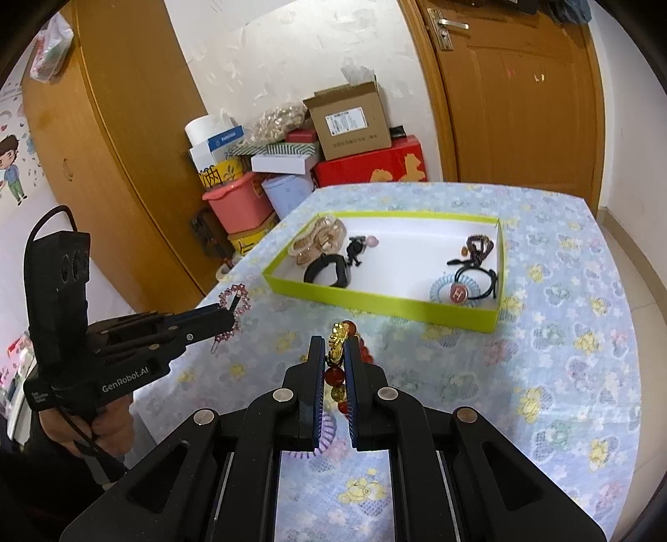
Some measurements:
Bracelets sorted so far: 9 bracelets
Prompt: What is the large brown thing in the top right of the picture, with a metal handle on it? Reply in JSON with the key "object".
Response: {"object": "door"}

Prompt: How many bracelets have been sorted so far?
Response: So far, 9 bracelets have been sorted.

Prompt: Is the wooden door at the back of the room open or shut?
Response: The wooden door is shut.

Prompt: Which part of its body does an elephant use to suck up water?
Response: Its trunk

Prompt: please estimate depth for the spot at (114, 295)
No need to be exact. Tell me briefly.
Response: I'd estimate 44in.

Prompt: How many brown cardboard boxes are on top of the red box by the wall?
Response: Just one

